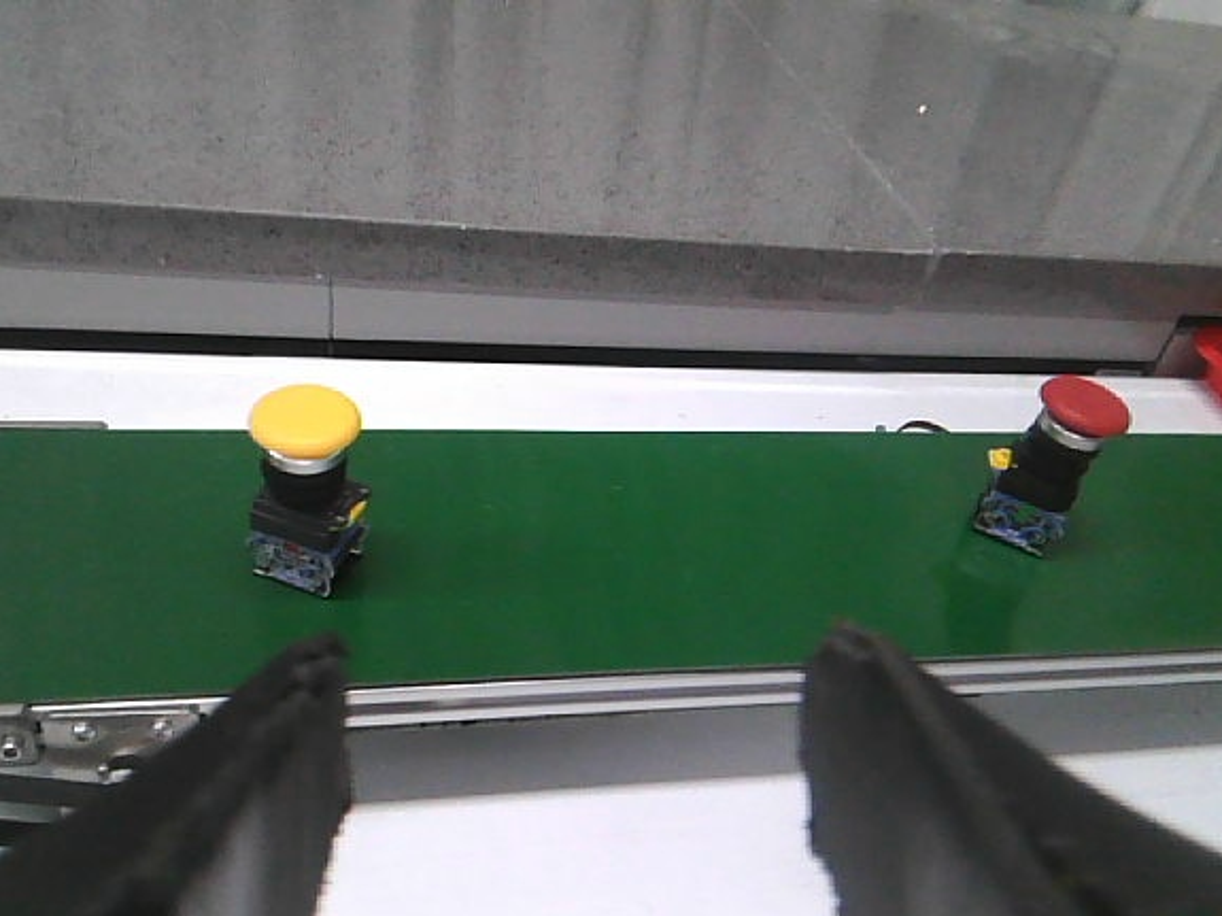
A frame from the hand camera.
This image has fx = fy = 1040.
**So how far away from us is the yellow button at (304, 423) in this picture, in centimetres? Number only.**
37

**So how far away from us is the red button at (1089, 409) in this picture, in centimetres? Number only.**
44

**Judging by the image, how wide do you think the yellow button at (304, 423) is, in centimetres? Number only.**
4

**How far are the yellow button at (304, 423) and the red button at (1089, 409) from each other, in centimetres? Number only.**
32

